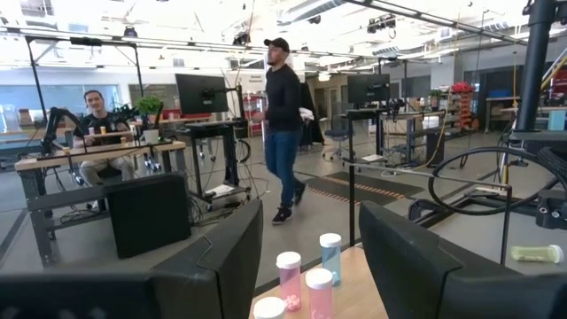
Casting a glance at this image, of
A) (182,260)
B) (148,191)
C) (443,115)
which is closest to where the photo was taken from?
(182,260)

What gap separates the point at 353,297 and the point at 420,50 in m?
5.058

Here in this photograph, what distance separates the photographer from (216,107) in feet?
7.740

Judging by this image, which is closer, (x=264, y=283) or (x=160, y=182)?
(x=264, y=283)

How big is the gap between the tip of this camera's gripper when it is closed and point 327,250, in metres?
0.263

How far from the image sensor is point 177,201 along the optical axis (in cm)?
233.2

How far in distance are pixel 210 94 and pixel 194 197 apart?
1.134 metres

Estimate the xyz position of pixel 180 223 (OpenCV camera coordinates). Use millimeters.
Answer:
(-870, 505, 2353)

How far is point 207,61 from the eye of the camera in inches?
170.08

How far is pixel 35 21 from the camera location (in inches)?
136.85

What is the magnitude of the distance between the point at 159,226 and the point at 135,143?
700 mm

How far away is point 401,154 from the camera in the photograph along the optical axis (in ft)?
11.946

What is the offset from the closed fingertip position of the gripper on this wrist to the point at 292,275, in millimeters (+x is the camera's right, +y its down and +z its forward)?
(-3, 104, 202)

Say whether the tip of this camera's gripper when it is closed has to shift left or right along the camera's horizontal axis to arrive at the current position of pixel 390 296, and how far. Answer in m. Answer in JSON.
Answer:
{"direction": "right", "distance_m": 0.020}

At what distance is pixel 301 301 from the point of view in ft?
1.110

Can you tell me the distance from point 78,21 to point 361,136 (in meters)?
4.161

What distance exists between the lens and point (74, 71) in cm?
380.1

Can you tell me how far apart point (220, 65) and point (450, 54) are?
11.583 ft

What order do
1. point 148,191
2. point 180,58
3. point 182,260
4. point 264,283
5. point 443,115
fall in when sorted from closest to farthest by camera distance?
point 182,260
point 264,283
point 148,191
point 443,115
point 180,58

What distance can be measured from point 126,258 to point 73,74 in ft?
9.887

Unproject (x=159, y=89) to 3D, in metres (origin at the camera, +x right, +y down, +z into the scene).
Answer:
(-1.774, -1.016, 4.015)

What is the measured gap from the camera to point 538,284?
0.039 meters

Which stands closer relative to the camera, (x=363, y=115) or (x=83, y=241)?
(x=83, y=241)

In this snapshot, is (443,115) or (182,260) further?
(443,115)

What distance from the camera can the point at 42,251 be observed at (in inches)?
85.85

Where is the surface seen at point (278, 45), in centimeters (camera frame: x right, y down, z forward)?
(-5.7, -88.1, 216.5)

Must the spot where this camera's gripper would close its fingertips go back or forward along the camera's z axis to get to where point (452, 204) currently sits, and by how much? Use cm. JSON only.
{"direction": "forward", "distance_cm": 53.4}
